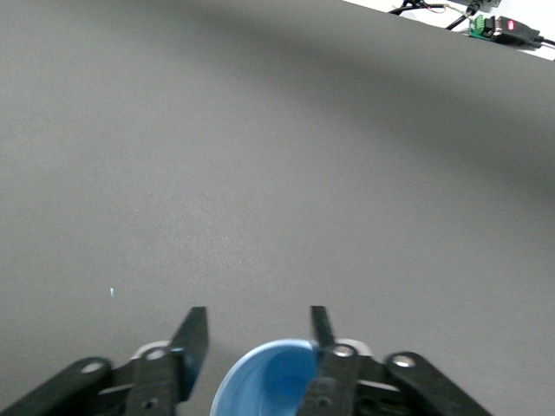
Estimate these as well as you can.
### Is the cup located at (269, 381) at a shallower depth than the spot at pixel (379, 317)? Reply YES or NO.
YES

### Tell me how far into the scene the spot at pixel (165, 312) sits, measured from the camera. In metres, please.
It's 0.283 m away.

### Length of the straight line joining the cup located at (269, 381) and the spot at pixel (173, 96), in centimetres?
Somewhere around 33.3 cm.

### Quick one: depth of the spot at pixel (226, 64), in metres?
0.421 m or so.

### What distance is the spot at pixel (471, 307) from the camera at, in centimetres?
The camera is 27.9 cm from the spot at pixel (471, 307).

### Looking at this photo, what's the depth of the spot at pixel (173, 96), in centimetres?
Roughly 39.7 cm.

